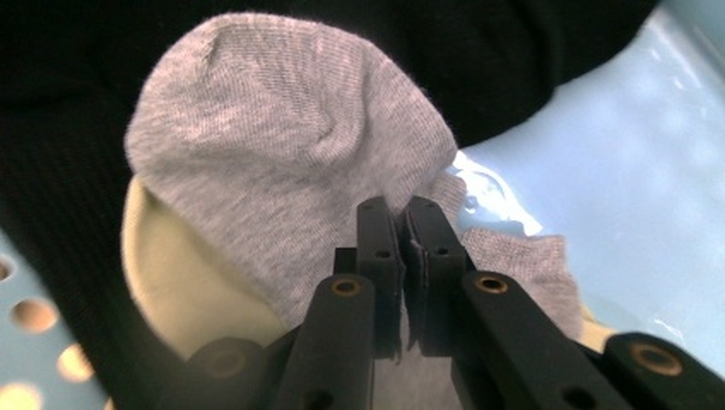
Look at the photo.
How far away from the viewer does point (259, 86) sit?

around 3.2 inches

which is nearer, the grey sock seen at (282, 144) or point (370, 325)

point (370, 325)

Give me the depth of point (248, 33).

around 3.1 inches

